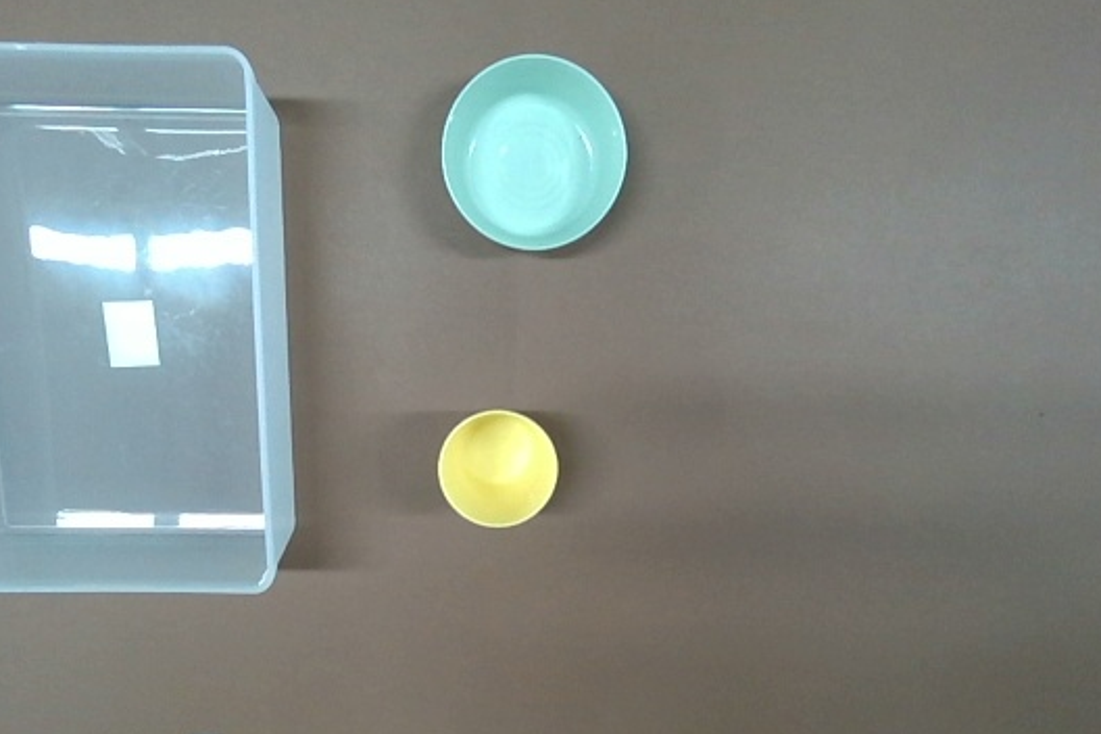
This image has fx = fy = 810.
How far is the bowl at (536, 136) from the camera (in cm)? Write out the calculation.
Real span ≈ 12.3 cm
Edge pixels: (534, 55), (534, 249)
Span in the image = 249 − 55 = 194 px
Distance from the camera = focal length × real span / span in the image = 810 × 12.3 / 194 = 51.4 cm
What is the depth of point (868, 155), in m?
0.571
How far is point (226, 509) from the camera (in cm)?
60.2
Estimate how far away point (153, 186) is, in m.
0.554
